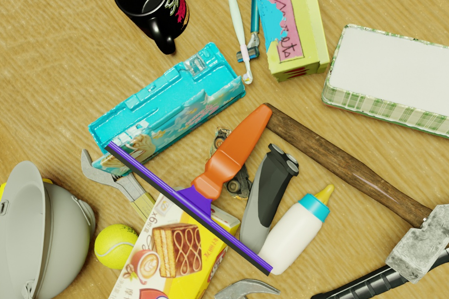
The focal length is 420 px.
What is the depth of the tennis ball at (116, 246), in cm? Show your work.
Edges: (124, 224), (104, 265)
Actual size across the line of sight ≈ 6.7 cm
Apparent size = √((124 − 104)² + (265 − 224)²) = 46 px
Distance = focal length × actual size ÷ apparent size = 420 × 6.7 ÷ 46 = 61.2 cm
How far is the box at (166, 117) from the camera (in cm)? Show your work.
Edges: (92, 164), (233, 69)
Actual size across the line of sight ≈ 23.5 cm
Apparent size = √((233 − 92)² + (164 − 69)²) = 170 px
Distance = focal length × actual size ÷ apparent size = 420 × 23.5 ÷ 170 = 58.1 cm
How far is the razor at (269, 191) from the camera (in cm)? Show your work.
Edges: (286, 153), (243, 243)
Actual size across the line of sight ≈ 13.7 cm
Apparent size = √((286 − 243)² + (243 − 153)²) = 100 px
Distance = focal length × actual size ÷ apparent size = 420 × 13.7 ÷ 100 = 57.5 cm
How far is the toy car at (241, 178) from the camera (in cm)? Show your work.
Edges: (217, 128), (245, 199)
Actual size across the line of sight ≈ 11.2 cm
Apparent size = √((245 − 217)² + (199 − 128)²) = 76 px
Distance = focal length × actual size ÷ apparent size = 420 × 11.2 ÷ 76 = 61.9 cm
